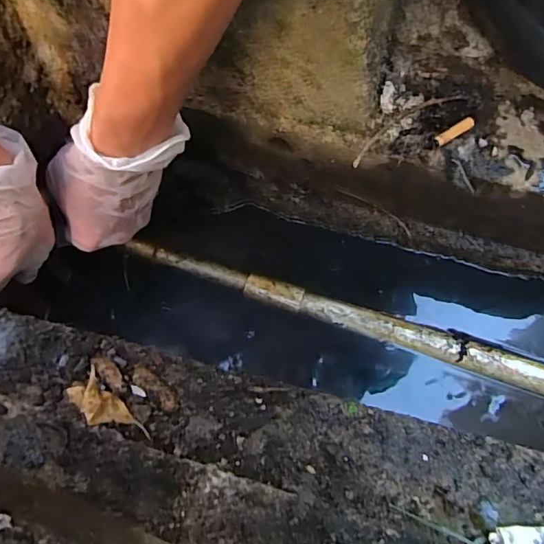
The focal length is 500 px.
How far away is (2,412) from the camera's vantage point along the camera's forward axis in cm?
27.9

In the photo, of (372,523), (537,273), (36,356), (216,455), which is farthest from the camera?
(537,273)

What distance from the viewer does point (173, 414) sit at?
0.955 ft

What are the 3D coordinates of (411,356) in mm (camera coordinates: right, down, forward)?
(117, 70, 417)

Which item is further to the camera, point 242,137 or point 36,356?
point 242,137

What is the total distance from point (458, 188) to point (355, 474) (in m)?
0.203

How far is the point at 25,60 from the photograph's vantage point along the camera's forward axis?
38.0cm

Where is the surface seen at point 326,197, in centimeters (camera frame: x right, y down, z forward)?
(4.9, -6.7, 44.6)

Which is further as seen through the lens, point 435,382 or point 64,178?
point 435,382

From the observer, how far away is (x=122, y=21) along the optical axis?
219mm

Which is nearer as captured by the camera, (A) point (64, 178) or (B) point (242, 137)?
(A) point (64, 178)

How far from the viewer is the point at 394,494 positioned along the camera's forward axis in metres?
0.272

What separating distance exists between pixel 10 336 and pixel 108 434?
0.098 metres

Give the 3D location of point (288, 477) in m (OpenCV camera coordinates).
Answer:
(0.009, 0.108, 0.269)

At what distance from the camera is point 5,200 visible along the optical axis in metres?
0.290

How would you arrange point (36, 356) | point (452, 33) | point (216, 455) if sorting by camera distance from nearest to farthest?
point (216, 455) → point (36, 356) → point (452, 33)

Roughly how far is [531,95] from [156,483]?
1.155ft

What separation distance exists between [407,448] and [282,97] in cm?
23.5

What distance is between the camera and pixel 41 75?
15.35 inches

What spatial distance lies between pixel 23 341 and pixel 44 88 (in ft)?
0.667

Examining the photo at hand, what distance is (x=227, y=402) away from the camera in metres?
0.295

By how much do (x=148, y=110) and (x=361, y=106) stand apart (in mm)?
142

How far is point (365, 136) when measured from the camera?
0.342 meters
